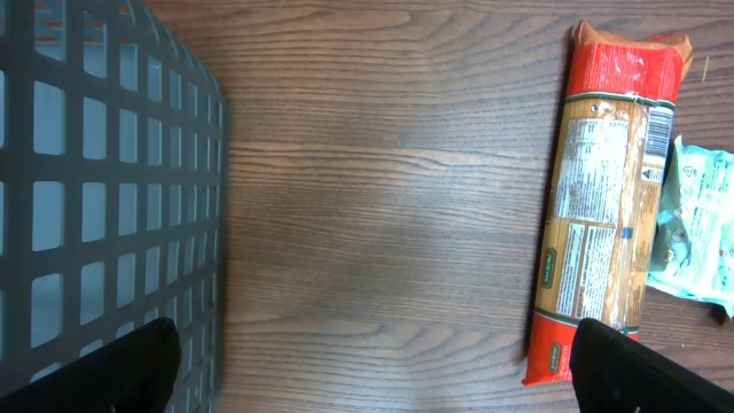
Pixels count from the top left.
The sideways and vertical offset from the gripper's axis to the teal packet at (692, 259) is 25.7 cm to the right and 9.3 cm down.
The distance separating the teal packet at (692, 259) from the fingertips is 32.3 cm.
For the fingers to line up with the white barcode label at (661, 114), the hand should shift 22.9 cm to the right.
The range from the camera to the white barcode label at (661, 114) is 28.7 cm.
